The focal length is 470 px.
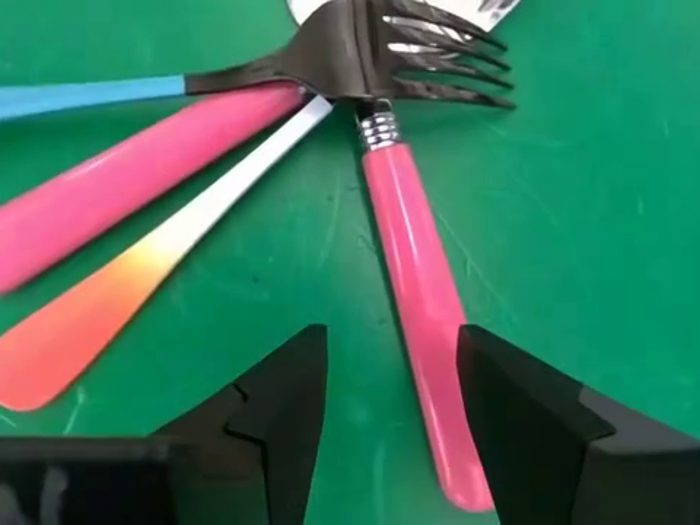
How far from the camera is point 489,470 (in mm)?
88

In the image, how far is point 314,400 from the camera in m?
0.087

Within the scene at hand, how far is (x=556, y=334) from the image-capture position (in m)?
0.134

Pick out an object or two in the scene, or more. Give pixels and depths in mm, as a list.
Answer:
- pink-handled fork (419, 292): 125 mm
- orange-tipped handle (80, 343): 122 mm

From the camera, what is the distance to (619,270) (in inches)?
5.40

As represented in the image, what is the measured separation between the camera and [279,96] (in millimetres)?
130

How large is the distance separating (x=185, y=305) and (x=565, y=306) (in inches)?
4.18

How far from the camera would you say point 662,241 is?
0.139 meters

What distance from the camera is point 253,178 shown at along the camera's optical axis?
129mm

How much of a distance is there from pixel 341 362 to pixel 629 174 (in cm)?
10.2

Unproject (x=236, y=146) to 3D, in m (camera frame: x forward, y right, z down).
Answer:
(0.134, -0.032, -0.033)

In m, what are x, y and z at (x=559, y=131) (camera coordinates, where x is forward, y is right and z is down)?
(0.142, 0.063, -0.039)

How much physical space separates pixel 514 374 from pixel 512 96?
96mm

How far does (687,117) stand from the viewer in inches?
5.69

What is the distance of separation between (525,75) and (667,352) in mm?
92
